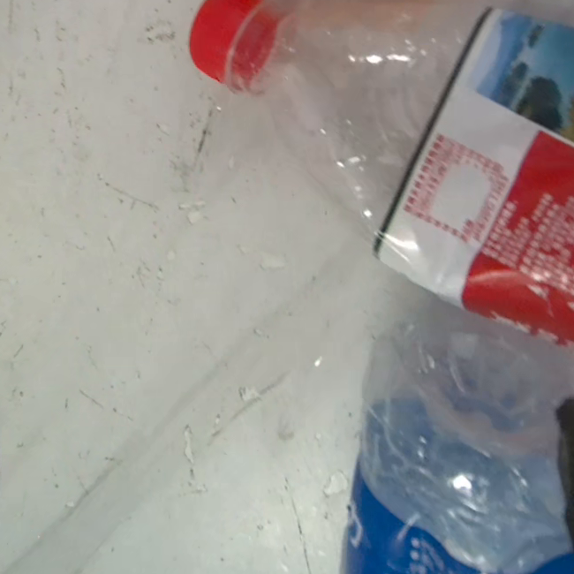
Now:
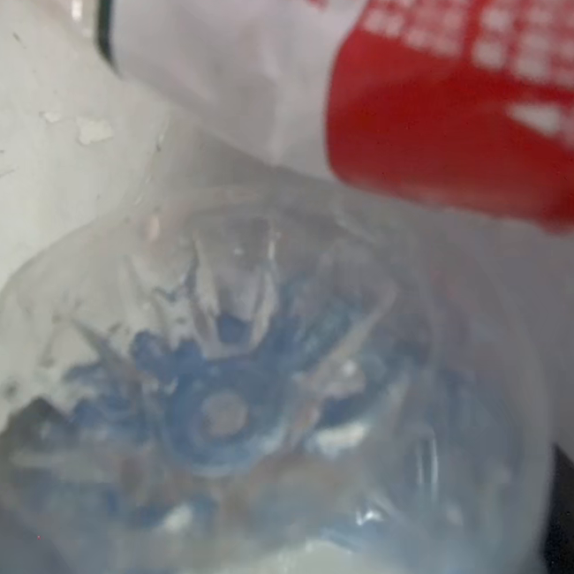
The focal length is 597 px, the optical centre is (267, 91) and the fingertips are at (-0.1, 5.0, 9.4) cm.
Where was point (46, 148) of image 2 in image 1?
[235, 266]
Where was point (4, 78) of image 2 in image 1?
[217, 220]
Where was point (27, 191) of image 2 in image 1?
[214, 290]
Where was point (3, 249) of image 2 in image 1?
[183, 325]
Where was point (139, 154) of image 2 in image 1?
[299, 280]
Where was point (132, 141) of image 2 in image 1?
[297, 272]
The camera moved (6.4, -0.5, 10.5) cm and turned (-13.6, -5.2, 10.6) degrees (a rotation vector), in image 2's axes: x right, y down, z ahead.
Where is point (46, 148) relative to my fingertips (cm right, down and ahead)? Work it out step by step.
Same point in image 1: (235, 266)
Lens distortion: small
Corrected for the turn = (235, 266) rotated by (13.6, 5.2, -10.6) degrees = (308, 118)
Parallax in x = 308 − 46 = 262 px
Pixels from centre = 308 − 267 = 41 px
Depth = (focal length × move right − pixels from centre × move ahead) ÷ parallax = (597 × 6.4 − 41 × 10.5) ÷ 262 = (3820.8 − 430.5) ÷ 262 = 3390.3 ÷ 262 = 12.9 cm
Right of the camera = (x − centre x) × depth ÷ focal length = (46 − 267) × 12.9 ÷ 597 = -4.8 cm
Down from the camera = (y − centre y) × depth ÷ focal length = (148 − 91) × 12.9 ÷ 597 = 1.2 cm
From the fingertips = (right, down, depth) − fingertips = (-4.8, 1.2, 12.9) − (-0.1, 5.0, 9.4) = (-4.7, -3.8, 3.5) cm
Between the fingers? no
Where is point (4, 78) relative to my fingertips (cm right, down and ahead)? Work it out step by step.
Same point in image 1: (217, 220)
Lens distortion: small
Corrected for the turn = (217, 220) rotated by (13.6, 5.2, -10.6) degrees = (283, 79)
Parallax in x = 283 − 4 = 279 px
Pixels from centre = 283 − 267 = 16 px
Depth = (focal length × move right − pixels from centre × move ahead) ÷ parallax = (597 × 6.4 − 16 × 10.5) ÷ 279 = (3820.8 − 168) ÷ 279 = 3652.8 ÷ 279 = 13.1 cm
Right of the camera = (x − centre x) × depth ÷ focal length = (4 − 267) × 13.1 ÷ 597 = -5.8 cm
Down from the camera = (y − centre y) × depth ÷ focal length = (78 − 91) × 13.1 ÷ 597 = -0.3 cm
From the fingertips = (right, down, depth) − fingertips = (-5.8, -0.3, 13.1) − (-0.1, 5.0, 9.4) = (-5.7, -5.3, 3.7) cm
Between the fingers? no
